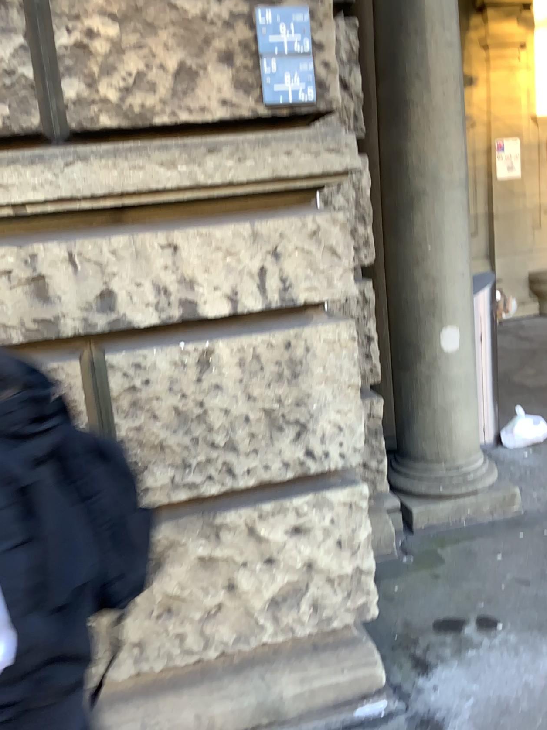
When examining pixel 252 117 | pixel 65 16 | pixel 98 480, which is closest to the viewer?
pixel 98 480

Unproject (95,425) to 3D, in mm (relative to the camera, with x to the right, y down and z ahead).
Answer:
(-342, 115, 1335)

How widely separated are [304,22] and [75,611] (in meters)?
1.50

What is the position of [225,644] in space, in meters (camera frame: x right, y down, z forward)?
(-0.14, 0.84, 2.12)

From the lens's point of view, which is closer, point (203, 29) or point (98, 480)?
point (98, 480)

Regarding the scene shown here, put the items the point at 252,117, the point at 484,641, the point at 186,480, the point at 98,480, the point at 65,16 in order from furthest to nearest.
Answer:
the point at 484,641 > the point at 186,480 > the point at 252,117 > the point at 65,16 > the point at 98,480

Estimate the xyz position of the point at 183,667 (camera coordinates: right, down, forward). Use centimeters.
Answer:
(-27, 90, 209)

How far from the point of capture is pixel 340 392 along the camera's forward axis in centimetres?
203

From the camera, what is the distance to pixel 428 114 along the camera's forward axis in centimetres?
305

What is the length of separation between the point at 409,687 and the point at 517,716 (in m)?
0.34

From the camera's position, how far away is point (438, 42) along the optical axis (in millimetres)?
2994

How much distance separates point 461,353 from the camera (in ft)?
11.1

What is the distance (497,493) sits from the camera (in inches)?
137

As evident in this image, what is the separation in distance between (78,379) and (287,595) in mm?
1105

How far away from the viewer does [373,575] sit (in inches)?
116

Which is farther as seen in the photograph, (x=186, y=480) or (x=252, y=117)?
(x=186, y=480)

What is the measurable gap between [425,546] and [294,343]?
1.61 meters

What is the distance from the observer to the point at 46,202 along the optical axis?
1713mm

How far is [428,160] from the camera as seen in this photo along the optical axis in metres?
3.10

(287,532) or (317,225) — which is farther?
(287,532)

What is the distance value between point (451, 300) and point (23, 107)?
2144mm

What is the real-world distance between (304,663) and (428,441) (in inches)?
58.2

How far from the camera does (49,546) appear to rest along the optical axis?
41.1 inches
